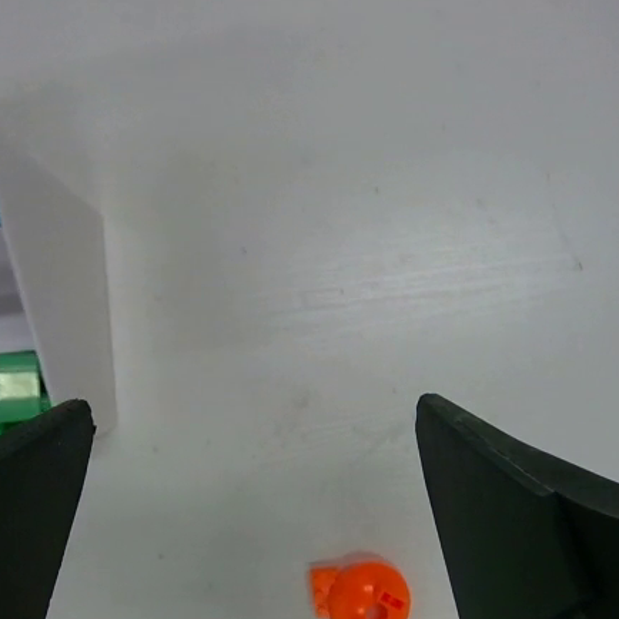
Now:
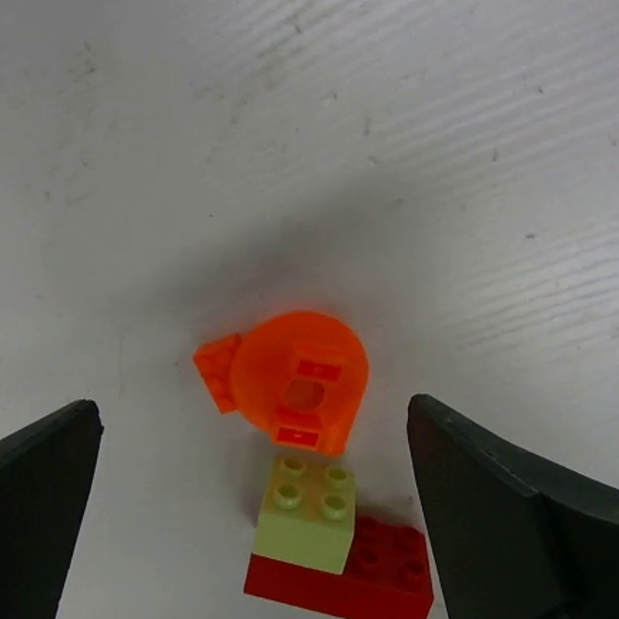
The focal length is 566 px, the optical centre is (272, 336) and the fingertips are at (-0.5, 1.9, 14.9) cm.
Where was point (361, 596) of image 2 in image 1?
out of view
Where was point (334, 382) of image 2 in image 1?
[397, 610]
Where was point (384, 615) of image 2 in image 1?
out of view
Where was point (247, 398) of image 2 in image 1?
[337, 611]
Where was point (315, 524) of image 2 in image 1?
out of view
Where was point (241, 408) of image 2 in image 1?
[333, 616]
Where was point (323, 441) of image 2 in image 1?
out of view
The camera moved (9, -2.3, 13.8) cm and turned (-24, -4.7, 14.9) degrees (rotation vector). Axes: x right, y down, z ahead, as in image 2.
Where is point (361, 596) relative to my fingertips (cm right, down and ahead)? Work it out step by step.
Match in image 1: out of view, so can't triangulate
Depth by eye ≈ 19.2 cm
Right of the camera = (x - centre x) · depth / focal length = (361 - 272) · 19.2 / 566 = 3.0 cm
Down from the camera = (y - centre y) · depth / focal length = (596 - 336) · 19.2 / 566 = 8.8 cm
From the fingertips = (right, down, depth) - fingertips = (3.0, 8.8, 19.2) - (-0.5, 1.9, 14.9) = (3.5, 6.9, 4.3) cm
Is that point where the fingertips would close? no
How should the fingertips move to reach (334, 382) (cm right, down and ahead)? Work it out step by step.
Match in image 1: (397, 610)
Lens distortion: small
Corrected for the turn = (397, 610) rotated by (24, 4.7, -14.9) degrees = (466, 316)
Disparity in x = 466 - 334 = 132 px
Pixels from centre = 466 - 272 = 194 px
Depth = (focal length · move right - pixels from centre · move ahead) / disparity = (566 · 9 - 194 · 13.8) / 132 = (5094 - 2677.2) / 132 = 2416.8 / 132 = 18.3 cm
Right of the camera = (x - centre x) · depth / focal length = (334 - 272) · 18.3 / 566 = 2.0 cm
Down from the camera = (y - centre y) · depth / focal length = (382 - 336) · 18.3 / 566 = 1.5 cm
From the fingertips = (right, down, depth) - fingertips = (2.0, 1.5, 18.3) - (-0.5, 1.9, 14.9) = (2.5, -0.4, 3.4) cm
Is that point where the fingertips would close? no
